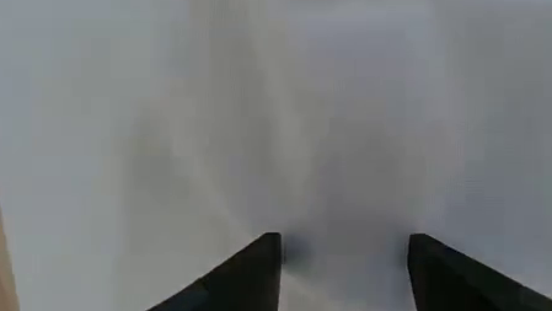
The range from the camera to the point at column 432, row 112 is eleven centimetres.
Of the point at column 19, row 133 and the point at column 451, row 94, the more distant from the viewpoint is the point at column 19, row 133.
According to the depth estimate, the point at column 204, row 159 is twelve centimetres from the camera.
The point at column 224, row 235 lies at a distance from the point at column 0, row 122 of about eight centimetres.
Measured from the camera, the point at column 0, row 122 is fourteen centimetres away.
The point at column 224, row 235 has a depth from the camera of thirteen centimetres.
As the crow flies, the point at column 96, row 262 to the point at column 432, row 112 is twelve centimetres.
